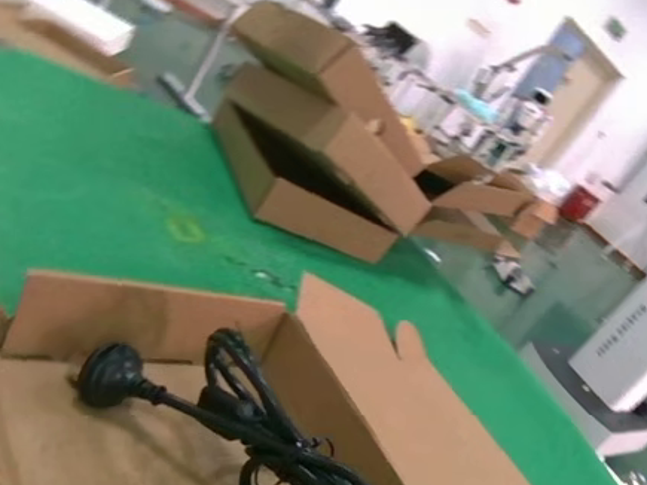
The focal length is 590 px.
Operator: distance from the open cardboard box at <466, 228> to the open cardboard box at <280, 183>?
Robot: 26.6cm.
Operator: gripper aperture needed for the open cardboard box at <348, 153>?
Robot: 6.0cm.
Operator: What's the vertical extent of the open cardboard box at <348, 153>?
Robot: 14.0cm.
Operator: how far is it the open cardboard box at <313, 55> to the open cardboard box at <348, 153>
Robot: 10.2cm.
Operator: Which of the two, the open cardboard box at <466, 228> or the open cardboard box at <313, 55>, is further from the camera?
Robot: The open cardboard box at <466, 228>.
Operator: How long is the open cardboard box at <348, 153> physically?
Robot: 29.0cm.
